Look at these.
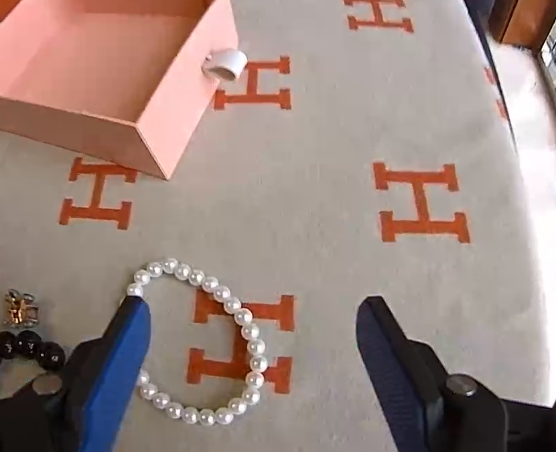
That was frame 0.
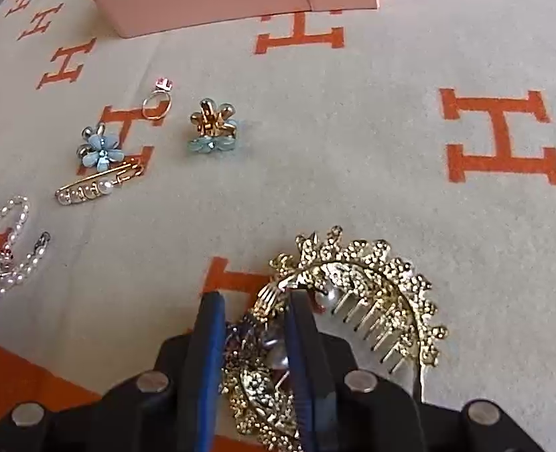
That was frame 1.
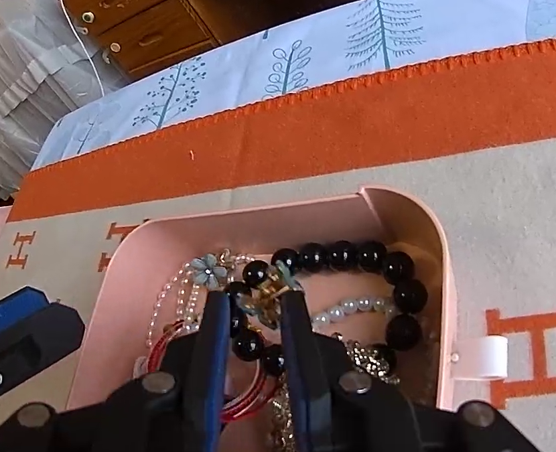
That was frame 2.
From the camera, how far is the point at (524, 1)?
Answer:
23.0 cm.
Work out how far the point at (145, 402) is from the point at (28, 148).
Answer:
162.2 cm.
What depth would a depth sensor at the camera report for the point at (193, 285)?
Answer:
23.6 cm.
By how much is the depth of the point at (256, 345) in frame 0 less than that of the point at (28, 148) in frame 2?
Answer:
118.0 cm.
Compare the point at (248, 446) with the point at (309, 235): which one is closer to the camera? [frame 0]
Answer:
The point at (248, 446).
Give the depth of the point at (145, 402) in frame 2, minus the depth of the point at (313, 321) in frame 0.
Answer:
-10.8 cm.
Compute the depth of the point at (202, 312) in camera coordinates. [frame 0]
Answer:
18.6 cm.
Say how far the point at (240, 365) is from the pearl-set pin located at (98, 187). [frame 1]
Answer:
10.8 cm.
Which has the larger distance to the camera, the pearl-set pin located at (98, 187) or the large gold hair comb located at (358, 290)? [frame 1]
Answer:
The pearl-set pin.
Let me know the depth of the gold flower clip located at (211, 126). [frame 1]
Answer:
16.2 cm.
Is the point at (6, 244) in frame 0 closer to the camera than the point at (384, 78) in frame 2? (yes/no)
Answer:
Yes.
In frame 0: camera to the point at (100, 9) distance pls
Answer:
27.5 cm.
